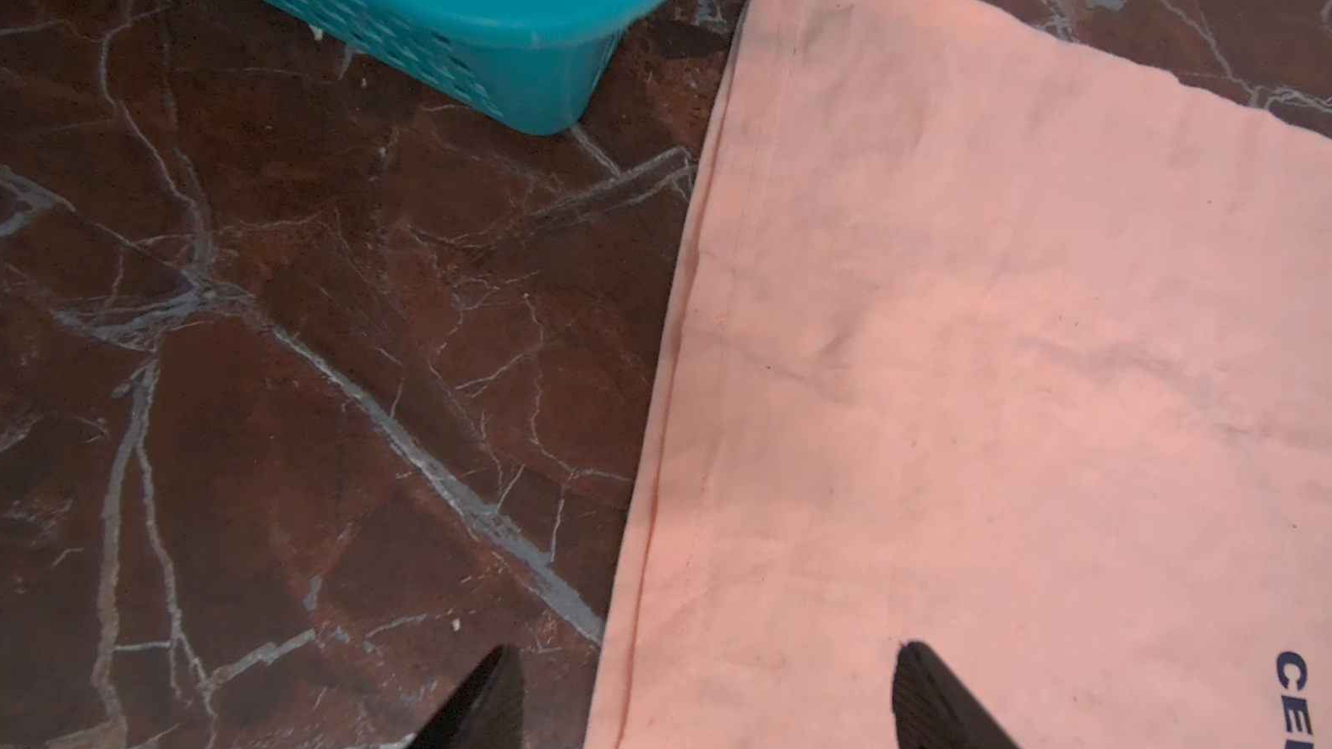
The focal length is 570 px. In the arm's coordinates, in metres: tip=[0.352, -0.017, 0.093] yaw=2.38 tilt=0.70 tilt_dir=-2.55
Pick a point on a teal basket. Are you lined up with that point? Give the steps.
Teal basket: pixel (502, 24)
Going straight down, the gripper lands at: (657, 598)
Offset right in the picture ≈ -0.034 m
Offset up in the picture ≈ 0.092 m
Picture right, in the arm's axes = (cos(yaw), sin(yaw)) = (cos(2.38), sin(2.38)) = (-0.724, 0.690)
Picture up, in the arm's axes = (-sin(yaw), cos(yaw)) = (-0.690, -0.724)
Move = offset right * picture right + offset up * picture up = -0.034 * (-0.724, 0.690) + 0.092 * (-0.690, -0.724) = (-0.039, -0.090) m
New position = tip + move = (0.352, -0.017) + (-0.039, -0.090) = (0.313, -0.107) m
Length of the move = sqrt((-0.039)^2 + (-0.090)^2) = 0.098 m
Lined up (within 0.02 m)? 0.098 >= 0.02, so no
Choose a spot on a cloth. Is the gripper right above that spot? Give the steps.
Cloth: pixel (1077, 338)
Going straight down, the gripper lands at: (657, 598)
Offset right in the picture ≈ 0.155 m
Offset up in the picture ≈ 0.080 m
Picture right, in the arm's axes = (cos(yaw), sin(yaw)) = (cos(2.38), sin(2.38)) = (-0.724, 0.690)
Picture up, in the arm's axes = (-sin(yaw), cos(yaw)) = (-0.690, -0.724)
Move = offset right * picture right + offset up * picture up = 0.155 * (-0.724, 0.690) + 0.080 * (-0.690, -0.724) = (-0.167, 0.049) m
New position = tip + move = (0.352, -0.017) + (-0.167, 0.049) = (0.185, 0.032) m
Length of the move = sqrt((-0.167)^2 + 0.049^2) = 0.174 m
Lined up (within 0.02 m)? 0.174 >= 0.02, so no
